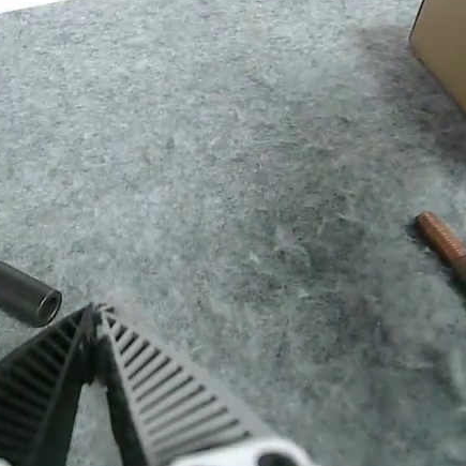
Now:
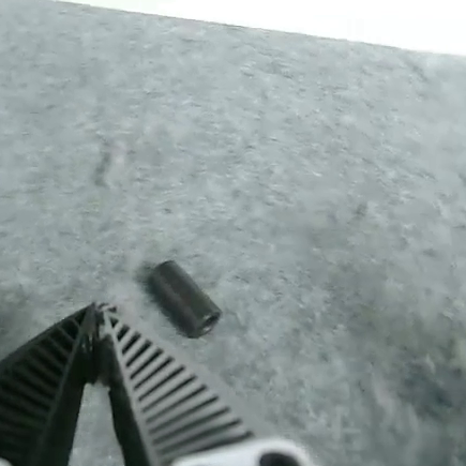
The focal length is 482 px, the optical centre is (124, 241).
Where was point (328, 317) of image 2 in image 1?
[165, 256]
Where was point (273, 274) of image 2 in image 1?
[104, 235]
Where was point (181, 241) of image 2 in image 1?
[10, 239]
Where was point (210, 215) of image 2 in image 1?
[34, 203]
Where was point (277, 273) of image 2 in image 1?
[108, 232]
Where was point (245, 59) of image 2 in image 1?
[35, 39]
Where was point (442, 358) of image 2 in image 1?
[267, 250]
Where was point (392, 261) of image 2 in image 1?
[206, 181]
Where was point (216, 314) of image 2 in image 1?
[55, 295]
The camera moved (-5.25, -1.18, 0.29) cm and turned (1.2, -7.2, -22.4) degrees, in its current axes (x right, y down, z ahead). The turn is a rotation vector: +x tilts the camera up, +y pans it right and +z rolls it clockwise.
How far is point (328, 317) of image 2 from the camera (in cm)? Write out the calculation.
Same point in image 1: (165, 256)
Lens distortion: small
Corrected for the turn = (165, 256) rotated by (-1.2, 7.2, 22.4) degrees = (214, 293)
Shift in x = 214 − 328 = -114 px
Pixels from centre = 214 − 124 = 90 px
Depth = (focal length × move right − pixels from centre × move ahead) / shift = (482 × (-5.25) − 90 × 0.29) / (-114) = (-2530.5 − 26.1) / (-114) = -2556.6 / (-114) = 22.4 cm
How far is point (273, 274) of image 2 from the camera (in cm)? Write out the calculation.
Same point in image 1: (104, 235)
Lens distortion: small
Corrected for the turn = (104, 235) rotated by (-1.2, 7.2, 22.4) degrees = (165, 249)
Shift in x = 165 − 273 = -108 px
Pixels from centre = 165 − 124 = 41 px
Depth = (focal length × move right − pixels from centre × move ahead) / shift = (482 × (-5.25) − 41 × 0.29) / (-108) = (-2530.5 − 11.89) / (-108) = -2542.39 / (-108) = 23.5 cm
